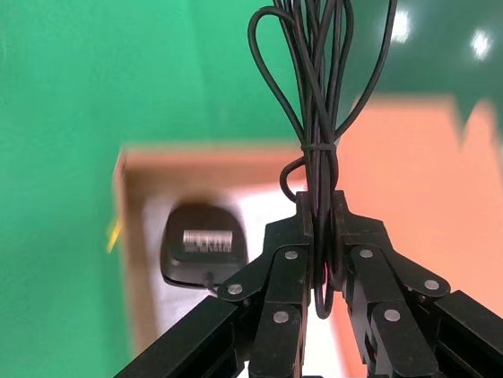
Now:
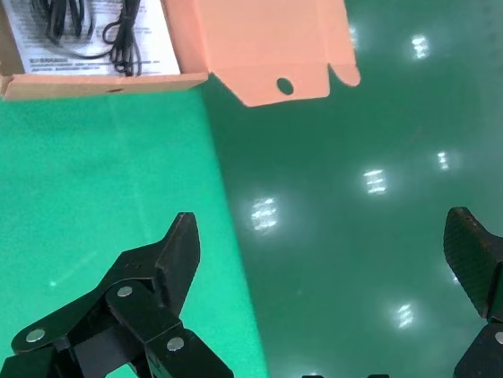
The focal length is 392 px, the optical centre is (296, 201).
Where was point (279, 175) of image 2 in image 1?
out of view
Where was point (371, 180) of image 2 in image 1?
out of view
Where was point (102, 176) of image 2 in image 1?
out of view
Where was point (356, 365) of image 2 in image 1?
out of view
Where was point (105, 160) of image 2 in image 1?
out of view
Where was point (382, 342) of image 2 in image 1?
out of view
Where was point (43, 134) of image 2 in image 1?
out of view
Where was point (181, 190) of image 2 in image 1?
out of view
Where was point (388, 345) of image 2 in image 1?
out of view
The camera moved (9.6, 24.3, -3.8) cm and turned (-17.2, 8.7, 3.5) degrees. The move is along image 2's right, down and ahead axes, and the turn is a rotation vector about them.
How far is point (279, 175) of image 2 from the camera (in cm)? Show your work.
Same point in image 1: out of view, so can't triangulate
Depth ≈ 52.7 cm
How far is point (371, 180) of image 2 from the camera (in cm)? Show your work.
Same point in image 1: out of view, so can't triangulate
Depth ≈ 65.9 cm
